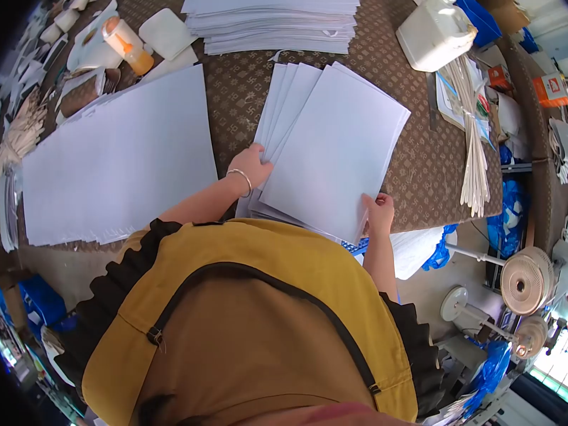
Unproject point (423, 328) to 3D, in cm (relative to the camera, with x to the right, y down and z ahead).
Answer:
(15.9, 13.7, 19.0)

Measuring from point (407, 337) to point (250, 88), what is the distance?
61.3 centimetres

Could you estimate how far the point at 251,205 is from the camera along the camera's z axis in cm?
50.3

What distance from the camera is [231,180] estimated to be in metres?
0.390

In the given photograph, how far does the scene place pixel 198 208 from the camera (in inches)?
13.72

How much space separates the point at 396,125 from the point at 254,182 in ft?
1.383

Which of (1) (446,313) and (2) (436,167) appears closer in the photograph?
(2) (436,167)

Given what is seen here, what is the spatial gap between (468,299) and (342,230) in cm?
188.6

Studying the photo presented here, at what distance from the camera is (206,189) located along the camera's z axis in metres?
0.362

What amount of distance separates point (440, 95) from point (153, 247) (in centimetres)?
88.2

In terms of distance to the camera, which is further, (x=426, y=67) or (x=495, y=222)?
(x=495, y=222)

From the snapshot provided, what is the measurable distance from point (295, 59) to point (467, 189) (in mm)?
718

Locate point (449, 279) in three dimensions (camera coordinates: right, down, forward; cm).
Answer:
(136.7, 57.5, 137.4)

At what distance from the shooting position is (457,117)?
0.534 m

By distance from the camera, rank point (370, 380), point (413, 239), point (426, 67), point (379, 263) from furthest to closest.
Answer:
point (413, 239)
point (426, 67)
point (379, 263)
point (370, 380)

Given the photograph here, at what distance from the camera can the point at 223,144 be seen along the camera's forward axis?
0.514 metres

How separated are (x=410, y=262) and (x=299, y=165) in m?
1.025

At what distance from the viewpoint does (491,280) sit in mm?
1235

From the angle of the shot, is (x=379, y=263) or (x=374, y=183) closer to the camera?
(x=379, y=263)

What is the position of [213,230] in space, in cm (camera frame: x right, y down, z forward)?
(-8.1, 2.1, 24.2)

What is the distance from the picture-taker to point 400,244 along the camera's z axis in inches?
43.25

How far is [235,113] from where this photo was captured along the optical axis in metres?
0.508

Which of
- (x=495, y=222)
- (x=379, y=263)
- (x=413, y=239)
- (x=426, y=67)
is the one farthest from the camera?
(x=495, y=222)
